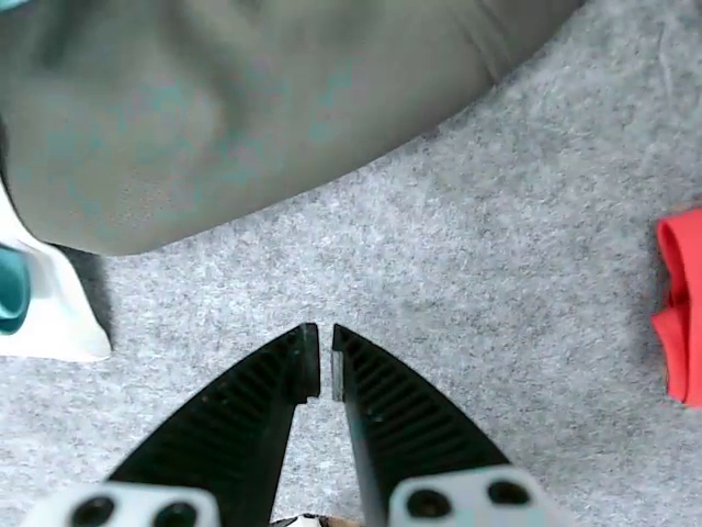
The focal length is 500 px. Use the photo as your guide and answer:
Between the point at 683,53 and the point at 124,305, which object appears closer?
the point at 683,53

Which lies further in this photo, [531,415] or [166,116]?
[531,415]

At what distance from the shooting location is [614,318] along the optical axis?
200 mm

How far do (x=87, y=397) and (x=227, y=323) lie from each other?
0.08 m

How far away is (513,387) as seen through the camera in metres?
0.22

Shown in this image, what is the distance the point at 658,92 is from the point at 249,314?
6.34 inches

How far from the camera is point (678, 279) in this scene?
18.7 cm

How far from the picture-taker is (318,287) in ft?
0.63

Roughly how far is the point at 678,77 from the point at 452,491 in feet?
0.49

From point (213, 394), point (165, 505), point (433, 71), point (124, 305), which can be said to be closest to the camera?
point (165, 505)

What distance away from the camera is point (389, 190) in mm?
173

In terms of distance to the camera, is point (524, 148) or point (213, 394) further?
point (524, 148)

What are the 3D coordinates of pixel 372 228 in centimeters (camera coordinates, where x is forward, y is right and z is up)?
(18.0, 1.2, 1.1)

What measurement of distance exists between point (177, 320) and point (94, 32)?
0.348 ft

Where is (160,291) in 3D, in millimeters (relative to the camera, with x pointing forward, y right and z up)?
(194, -69, -13)

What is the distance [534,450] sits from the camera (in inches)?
9.40

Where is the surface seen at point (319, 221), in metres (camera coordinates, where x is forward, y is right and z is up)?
(0.179, -0.007, 0.013)

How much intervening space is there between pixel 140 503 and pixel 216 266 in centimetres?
12.2

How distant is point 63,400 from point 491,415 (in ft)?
0.63

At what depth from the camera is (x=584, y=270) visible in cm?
18.8

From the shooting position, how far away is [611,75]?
0.505 feet

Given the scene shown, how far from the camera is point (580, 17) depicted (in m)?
0.15

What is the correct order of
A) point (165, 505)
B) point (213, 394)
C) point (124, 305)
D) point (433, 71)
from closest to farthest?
point (165, 505), point (213, 394), point (433, 71), point (124, 305)
